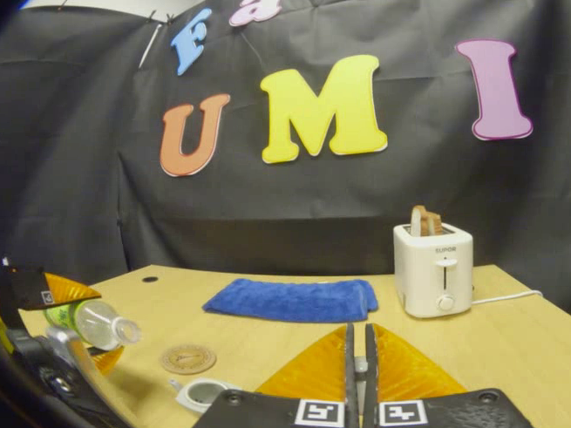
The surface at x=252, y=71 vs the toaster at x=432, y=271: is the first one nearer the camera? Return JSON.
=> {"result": false}
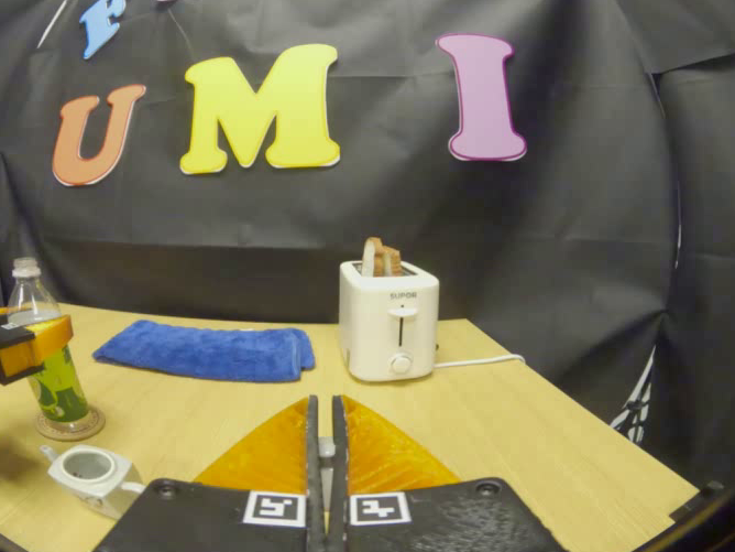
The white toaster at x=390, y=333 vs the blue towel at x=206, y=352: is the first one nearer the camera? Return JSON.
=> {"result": true}
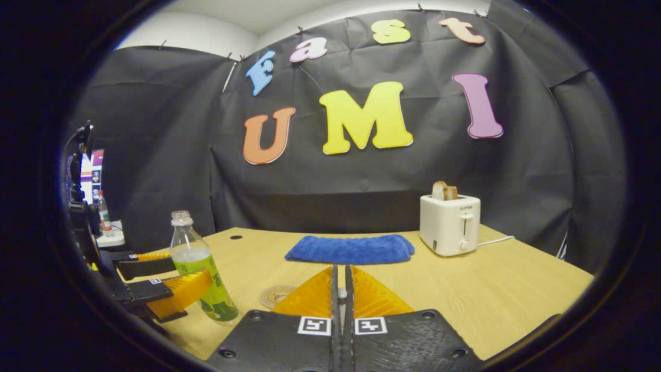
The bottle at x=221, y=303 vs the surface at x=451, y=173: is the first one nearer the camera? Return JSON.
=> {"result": true}
